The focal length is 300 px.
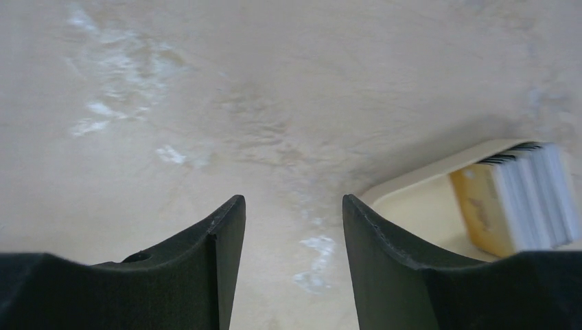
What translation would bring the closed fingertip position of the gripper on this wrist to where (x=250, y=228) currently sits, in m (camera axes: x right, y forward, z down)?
(-0.041, 0.127, 0.039)

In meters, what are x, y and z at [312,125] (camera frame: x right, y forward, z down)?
(0.014, 0.270, -0.040)

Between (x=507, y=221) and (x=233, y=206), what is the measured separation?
0.225m

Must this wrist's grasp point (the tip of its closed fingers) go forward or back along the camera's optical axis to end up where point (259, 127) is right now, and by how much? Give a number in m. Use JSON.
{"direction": "forward", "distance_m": 0.117}

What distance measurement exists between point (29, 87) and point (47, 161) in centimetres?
6.3

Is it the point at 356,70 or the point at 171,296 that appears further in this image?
the point at 356,70

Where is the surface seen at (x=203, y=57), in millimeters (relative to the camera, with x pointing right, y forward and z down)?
(-80, 255, -97)

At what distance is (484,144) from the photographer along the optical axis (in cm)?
27.2

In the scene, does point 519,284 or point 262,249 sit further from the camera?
point 262,249

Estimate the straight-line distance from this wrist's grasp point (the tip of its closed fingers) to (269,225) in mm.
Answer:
136

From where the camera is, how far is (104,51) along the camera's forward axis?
24.7cm

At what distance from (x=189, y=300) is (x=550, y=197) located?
0.280 m

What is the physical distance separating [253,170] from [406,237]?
196 mm

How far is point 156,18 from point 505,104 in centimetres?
32.8

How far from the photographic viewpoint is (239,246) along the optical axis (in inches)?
5.15

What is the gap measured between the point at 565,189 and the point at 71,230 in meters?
0.417

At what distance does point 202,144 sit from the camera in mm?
264

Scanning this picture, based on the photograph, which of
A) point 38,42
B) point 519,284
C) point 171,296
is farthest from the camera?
point 38,42

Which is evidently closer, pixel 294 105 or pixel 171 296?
pixel 171 296

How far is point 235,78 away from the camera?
10.22 inches

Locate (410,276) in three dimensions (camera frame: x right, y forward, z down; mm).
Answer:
(23, 61, 22)

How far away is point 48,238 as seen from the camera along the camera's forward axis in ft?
0.859

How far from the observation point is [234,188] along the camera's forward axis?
271 millimetres

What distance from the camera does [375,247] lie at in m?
0.088

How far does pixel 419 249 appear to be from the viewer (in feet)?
0.259

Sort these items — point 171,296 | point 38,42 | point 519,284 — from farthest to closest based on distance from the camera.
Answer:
point 38,42, point 171,296, point 519,284

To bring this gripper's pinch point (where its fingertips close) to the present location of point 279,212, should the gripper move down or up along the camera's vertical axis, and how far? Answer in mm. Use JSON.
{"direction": "down", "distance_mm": 24}
